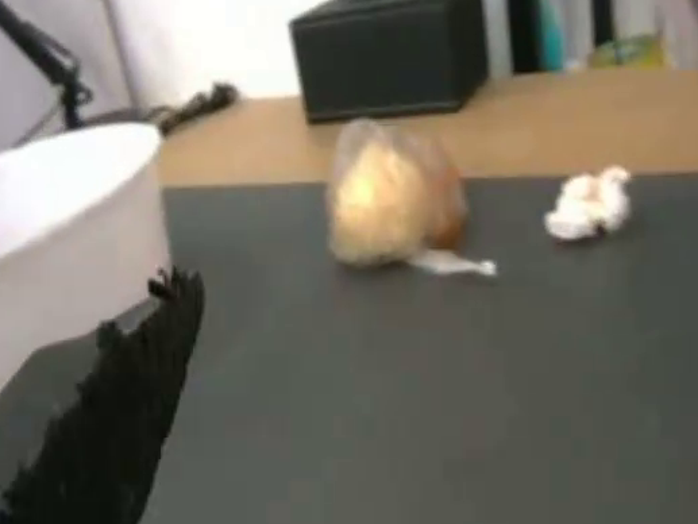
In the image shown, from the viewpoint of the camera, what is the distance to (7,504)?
0.074 meters

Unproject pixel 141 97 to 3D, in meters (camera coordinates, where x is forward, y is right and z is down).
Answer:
(1.181, -0.353, -0.210)

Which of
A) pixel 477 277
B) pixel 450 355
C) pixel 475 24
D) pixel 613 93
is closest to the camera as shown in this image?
pixel 450 355

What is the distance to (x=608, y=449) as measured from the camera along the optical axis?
28.1cm

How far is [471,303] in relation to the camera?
0.398 m

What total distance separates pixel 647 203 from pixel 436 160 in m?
0.151

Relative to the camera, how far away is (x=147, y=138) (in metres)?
0.491

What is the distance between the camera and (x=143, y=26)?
1122mm

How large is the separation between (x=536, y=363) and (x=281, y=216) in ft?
0.939

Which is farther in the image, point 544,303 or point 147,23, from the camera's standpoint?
point 147,23

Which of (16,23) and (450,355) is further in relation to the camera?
(16,23)

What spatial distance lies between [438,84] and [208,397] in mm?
435

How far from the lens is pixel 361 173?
1.523 ft

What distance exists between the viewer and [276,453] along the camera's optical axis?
0.337 meters

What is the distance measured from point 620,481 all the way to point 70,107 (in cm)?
89.6

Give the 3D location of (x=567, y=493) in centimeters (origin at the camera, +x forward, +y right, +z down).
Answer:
(26.9, 9.3, 7.4)

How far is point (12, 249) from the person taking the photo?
363 millimetres

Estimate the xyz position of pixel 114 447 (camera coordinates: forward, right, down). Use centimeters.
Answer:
(9.3, -3.2, 1.9)

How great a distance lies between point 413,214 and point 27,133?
108.7 centimetres

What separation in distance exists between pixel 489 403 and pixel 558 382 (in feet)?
0.118

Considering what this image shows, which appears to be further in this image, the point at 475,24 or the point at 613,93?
the point at 475,24

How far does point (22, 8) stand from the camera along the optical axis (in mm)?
1166

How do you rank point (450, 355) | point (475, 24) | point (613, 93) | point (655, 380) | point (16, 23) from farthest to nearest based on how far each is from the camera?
point (16, 23) → point (475, 24) → point (613, 93) → point (450, 355) → point (655, 380)
